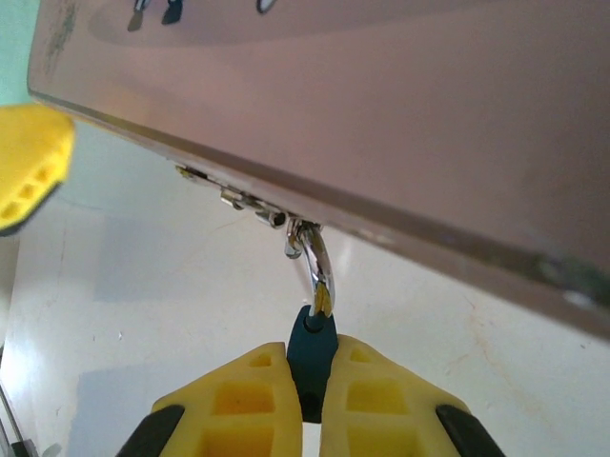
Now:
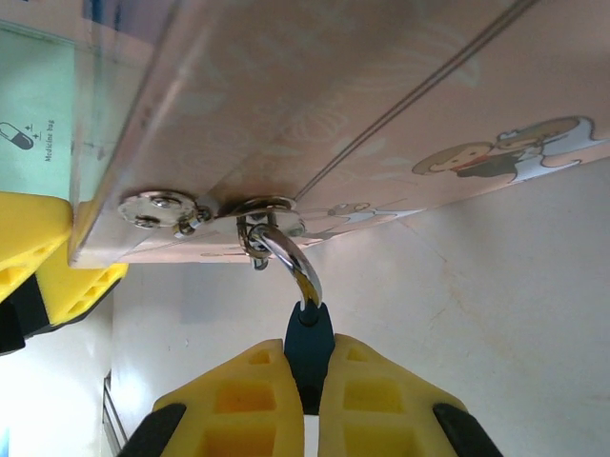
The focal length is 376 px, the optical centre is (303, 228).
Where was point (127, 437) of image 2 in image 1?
[18, 428]
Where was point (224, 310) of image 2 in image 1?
[178, 309]
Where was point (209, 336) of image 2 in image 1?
[153, 333]
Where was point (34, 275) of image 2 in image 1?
out of view
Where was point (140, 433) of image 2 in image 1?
on the gripper
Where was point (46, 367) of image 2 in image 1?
out of view
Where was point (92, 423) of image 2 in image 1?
out of view
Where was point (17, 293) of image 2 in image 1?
out of view
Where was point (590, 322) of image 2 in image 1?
out of view
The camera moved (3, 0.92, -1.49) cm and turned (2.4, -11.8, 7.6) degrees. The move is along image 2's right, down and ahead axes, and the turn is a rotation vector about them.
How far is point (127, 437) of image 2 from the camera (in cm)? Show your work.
In image 1: (18, 428)
Lens distortion: small
Without the rotation = (18, 428) rotated by (-2.4, 11.8, -7.6) degrees = (146, 452)
Shift in x = 146 - 127 = 19 px
Pixels from centre = 146 - 303 = -157 px
Depth = (focal length · move right - pixels from centre · move ahead) / shift = (376 · 3 - (-157) · (-1.49)) / 19 = (1128 - 233.93) / 19 = 894.07 / 19 = 47.1 cm
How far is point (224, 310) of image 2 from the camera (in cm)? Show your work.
In image 1: (178, 309)
Lens distortion: small
Without the rotation = (178, 309) rotated by (-2.4, 11.8, -7.6) degrees = (271, 332)
Shift in x = 271 - 224 = 47 px
Pixels from centre = 271 - 303 = -32 px
Depth = (focal length · move right - pixels from centre · move ahead) / shift = (376 · 3 - (-32) · (-1.49)) / 47 = (1128 - 47.68) / 47 = 1080.32 / 47 = 23.0 cm
